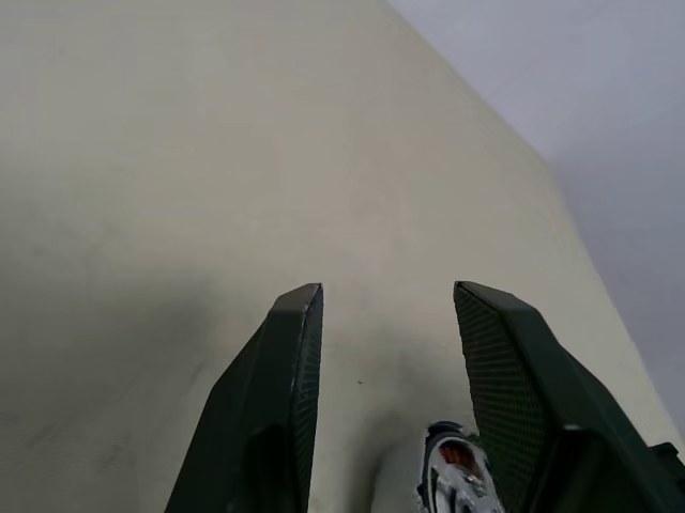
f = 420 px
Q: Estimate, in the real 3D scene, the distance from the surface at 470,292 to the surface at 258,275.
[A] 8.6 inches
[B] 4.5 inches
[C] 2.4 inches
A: B
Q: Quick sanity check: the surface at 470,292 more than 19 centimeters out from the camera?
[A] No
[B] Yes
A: A
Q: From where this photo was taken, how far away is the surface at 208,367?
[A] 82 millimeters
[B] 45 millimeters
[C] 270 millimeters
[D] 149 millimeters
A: D
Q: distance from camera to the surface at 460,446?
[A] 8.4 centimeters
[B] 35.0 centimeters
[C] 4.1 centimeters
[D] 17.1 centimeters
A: D
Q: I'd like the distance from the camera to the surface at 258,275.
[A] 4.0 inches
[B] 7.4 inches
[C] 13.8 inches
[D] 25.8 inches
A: B
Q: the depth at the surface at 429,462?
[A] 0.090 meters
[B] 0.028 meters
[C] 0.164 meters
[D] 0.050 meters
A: C
